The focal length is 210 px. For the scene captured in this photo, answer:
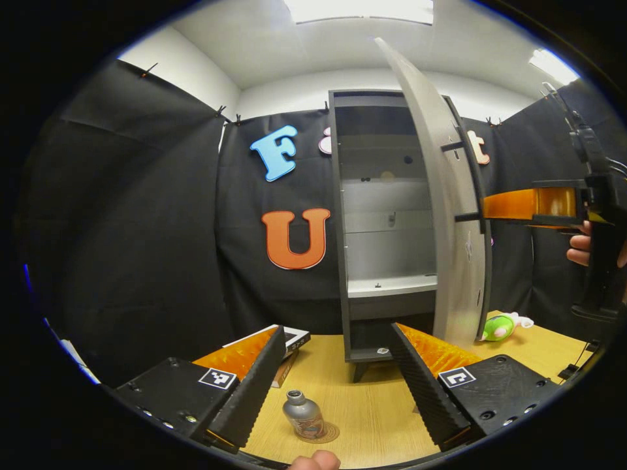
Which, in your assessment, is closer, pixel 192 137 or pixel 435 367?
pixel 435 367

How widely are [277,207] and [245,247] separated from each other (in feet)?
0.844

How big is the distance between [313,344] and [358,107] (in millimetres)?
981

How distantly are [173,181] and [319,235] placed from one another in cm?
72.4

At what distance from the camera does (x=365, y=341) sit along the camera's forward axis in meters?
0.504

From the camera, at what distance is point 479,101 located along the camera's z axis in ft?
3.274

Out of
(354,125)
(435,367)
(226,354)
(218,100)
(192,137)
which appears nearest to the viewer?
(435,367)

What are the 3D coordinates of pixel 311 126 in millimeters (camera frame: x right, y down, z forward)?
(-33, -691, 1037)

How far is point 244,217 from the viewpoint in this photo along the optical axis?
3.131 feet

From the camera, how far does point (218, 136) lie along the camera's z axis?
3.189ft

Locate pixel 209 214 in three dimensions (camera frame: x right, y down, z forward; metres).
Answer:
(-0.499, -0.110, 0.912)

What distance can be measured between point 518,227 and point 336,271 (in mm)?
1070

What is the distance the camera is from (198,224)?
85.3cm

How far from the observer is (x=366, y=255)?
0.699 metres

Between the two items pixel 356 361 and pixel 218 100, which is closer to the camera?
pixel 356 361

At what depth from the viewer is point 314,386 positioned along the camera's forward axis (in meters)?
0.468

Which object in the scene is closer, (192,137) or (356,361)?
(356,361)

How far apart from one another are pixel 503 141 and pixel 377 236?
1.218 metres

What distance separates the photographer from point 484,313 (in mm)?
377

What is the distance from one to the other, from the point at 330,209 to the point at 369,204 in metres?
0.242

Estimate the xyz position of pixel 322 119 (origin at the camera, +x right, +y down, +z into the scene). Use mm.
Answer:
(27, -761, 1040)

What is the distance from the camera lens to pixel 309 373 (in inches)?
21.37

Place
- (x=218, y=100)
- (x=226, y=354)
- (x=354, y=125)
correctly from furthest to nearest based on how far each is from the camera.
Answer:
(x=218, y=100) > (x=354, y=125) > (x=226, y=354)
